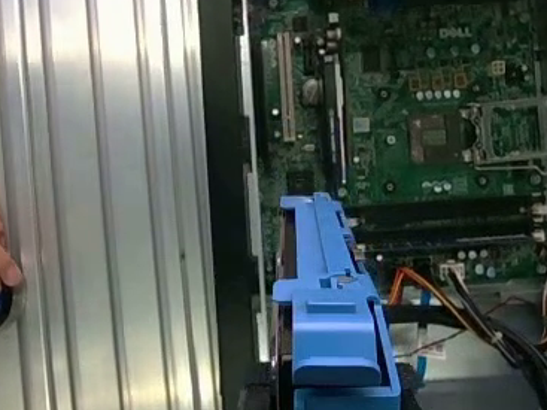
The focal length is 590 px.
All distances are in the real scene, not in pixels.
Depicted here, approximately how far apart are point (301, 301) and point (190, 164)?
367 millimetres

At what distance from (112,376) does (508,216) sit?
34.9 centimetres

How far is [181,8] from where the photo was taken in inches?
19.20

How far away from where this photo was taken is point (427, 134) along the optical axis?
467 millimetres

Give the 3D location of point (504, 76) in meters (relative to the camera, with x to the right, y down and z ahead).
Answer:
(0.186, -0.103, 0.465)

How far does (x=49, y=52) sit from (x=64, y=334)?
23.6 cm

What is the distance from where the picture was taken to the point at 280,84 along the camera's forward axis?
45.5cm

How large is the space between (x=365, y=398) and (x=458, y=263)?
1.180 feet

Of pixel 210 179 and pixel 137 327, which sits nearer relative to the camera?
pixel 210 179

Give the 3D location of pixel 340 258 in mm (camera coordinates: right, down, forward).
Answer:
(20, 15, 173)

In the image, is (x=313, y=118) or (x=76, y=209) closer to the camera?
(x=313, y=118)

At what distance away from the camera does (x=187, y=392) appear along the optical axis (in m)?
0.502

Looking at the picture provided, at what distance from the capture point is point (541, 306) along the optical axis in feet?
1.563

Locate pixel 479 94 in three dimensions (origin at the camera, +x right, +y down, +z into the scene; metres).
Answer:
(0.165, -0.089, 0.466)

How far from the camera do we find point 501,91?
0.465 m

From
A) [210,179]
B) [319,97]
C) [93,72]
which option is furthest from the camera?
[93,72]

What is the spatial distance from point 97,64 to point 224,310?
275mm

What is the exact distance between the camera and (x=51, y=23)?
0.491m

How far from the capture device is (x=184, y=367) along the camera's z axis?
1.642 feet

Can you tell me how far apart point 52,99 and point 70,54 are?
40mm

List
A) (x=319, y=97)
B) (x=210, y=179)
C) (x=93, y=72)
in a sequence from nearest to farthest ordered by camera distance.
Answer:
(x=210, y=179), (x=319, y=97), (x=93, y=72)

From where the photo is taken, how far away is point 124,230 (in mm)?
498

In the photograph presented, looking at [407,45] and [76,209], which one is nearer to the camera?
[407,45]
